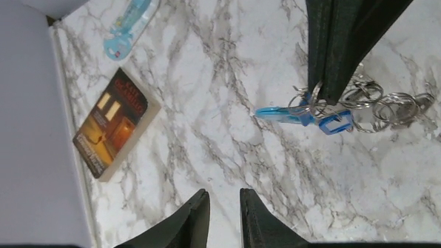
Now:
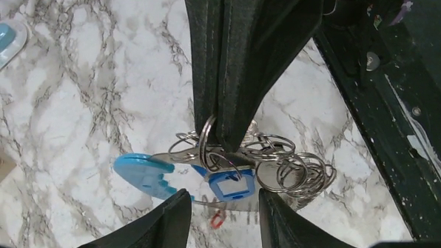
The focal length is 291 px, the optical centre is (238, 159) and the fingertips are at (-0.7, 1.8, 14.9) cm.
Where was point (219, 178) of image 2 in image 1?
[325, 121]
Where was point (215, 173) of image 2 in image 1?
[321, 119]
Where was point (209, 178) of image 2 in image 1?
[318, 122]
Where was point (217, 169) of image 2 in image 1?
[322, 116]
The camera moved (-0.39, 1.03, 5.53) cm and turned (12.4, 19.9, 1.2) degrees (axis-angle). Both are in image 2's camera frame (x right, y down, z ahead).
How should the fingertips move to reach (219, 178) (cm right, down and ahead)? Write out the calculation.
In image 1: (325, 121)
Lens distortion: small
Corrected for the turn = (325, 121) rotated by (-12.4, -19.9, -1.2) degrees = (221, 184)
Shift in y = 184 − 178 = 6 px, too small to triangulate
Estimated depth ≈ 14.0 cm
Right of the camera = (x − centre x) × depth / focal length = (219 − 238) × 14.0 / 291 = -0.9 cm
Down from the camera = (y − centre y) × depth / focal length = (178 − 159) × 14.0 / 291 = 0.9 cm
Offset = (right, down, depth) − fingertips = (-0.9, 0.9, 14.0) − (-0.7, 1.8, 14.9) = (-0.2, -0.9, -0.9) cm
Between the fingers? maybe
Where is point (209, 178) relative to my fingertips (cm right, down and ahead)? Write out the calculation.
In image 1: (318, 122)
Lens distortion: small
Corrected for the turn = (318, 122) rotated by (-12.4, -19.9, -1.2) degrees = (214, 185)
Shift in y = 185 − 178 = 7 px, too small to triangulate
Estimated depth ≈ 14.1 cm
Right of the camera = (x − centre x) × depth / focal length = (209 − 238) × 14.1 / 291 = -1.4 cm
Down from the camera = (y − centre y) × depth / focal length = (178 − 159) × 14.1 / 291 = 0.9 cm
Offset = (right, down, depth) − fingertips = (-1.4, 0.9, 14.1) − (-0.7, 1.8, 14.9) = (-0.7, -0.9, -0.8) cm
Between the fingers? maybe
